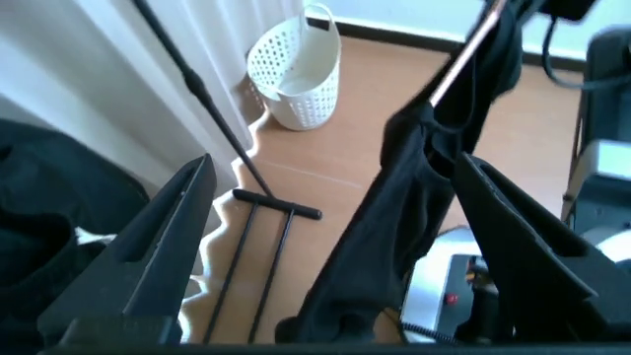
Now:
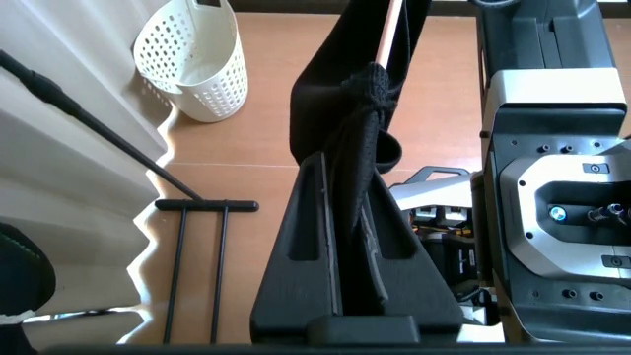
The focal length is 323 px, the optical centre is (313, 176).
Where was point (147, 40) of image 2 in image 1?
[259, 50]
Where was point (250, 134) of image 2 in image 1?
[329, 148]
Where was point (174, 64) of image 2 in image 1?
[275, 73]
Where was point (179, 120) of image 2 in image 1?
[268, 123]
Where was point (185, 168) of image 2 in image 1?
[265, 166]
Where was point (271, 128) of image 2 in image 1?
[349, 146]
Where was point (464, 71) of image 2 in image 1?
[559, 128]
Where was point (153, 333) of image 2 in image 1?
[206, 304]
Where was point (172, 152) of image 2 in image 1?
[256, 149]
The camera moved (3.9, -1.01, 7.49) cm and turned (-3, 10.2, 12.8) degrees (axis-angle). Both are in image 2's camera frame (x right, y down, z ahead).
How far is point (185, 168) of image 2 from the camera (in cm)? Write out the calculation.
Same point in image 1: (265, 166)
Lens distortion: small
With the camera's turn undone = (265, 166) rotated by (3, -10.2, -12.8) degrees = (201, 166)
Shift in x = 201 - 185 = 16 px
Pixels from centre = 201 - 313 = -112 px
Depth = (focal length * move right - pixels from centre * move ahead) / shift = (323 * 3.9 - (-112) * 7.49) / 16 = (1259.7 - (-838.88)) / 16 = 2098.58 / 16 = 131.2 cm
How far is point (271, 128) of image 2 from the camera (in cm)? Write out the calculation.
Same point in image 1: (349, 146)
Lens distortion: small
With the camera's turn undone = (349, 146) rotated by (3, -10.2, -12.8) degrees = (282, 128)
Shift in x = 282 - 271 = 11 px
Pixels from centre = 282 - 313 = -31 px
Depth = (focal length * move right - pixels from centre * move ahead) / shift = (323 * 3.9 - (-31) * 7.49) / 11 = (1259.7 - (-232.19)) / 11 = 1491.89 / 11 = 135.6 cm
